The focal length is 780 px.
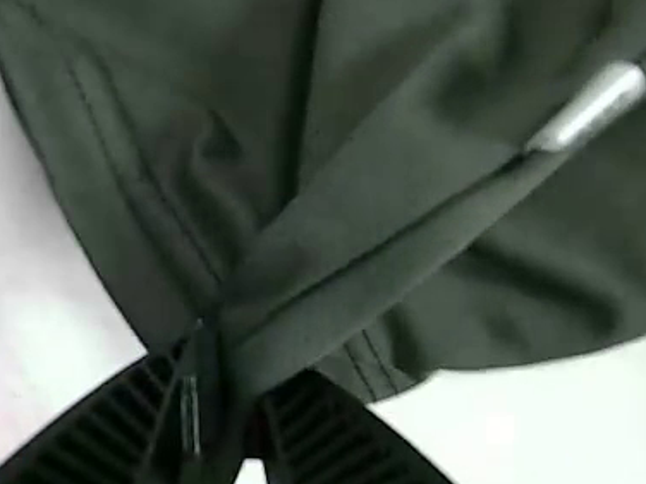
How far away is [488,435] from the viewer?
8.43 inches

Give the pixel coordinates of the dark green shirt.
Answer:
[404,146]

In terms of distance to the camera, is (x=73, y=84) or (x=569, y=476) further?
(x=569, y=476)

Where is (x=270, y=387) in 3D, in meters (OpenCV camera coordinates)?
(-0.008, 0.023, 0.122)

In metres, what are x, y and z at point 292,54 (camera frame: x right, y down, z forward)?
(-0.007, -0.042, 0.173)

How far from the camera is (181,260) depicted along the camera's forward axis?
0.173 m

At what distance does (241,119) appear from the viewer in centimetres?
17.5

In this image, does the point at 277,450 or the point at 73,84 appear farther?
the point at 73,84

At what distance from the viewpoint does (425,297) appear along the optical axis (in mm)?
189

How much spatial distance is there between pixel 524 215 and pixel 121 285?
0.305ft

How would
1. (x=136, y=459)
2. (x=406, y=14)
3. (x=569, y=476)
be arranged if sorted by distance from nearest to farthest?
(x=136, y=459), (x=406, y=14), (x=569, y=476)

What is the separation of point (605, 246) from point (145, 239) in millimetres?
104

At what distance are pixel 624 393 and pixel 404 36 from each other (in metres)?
0.112

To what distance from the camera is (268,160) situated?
0.575 ft

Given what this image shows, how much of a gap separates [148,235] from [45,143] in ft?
0.103

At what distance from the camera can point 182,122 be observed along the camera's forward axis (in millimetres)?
175

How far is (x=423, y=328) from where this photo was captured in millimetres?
191

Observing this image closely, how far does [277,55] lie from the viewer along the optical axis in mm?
173
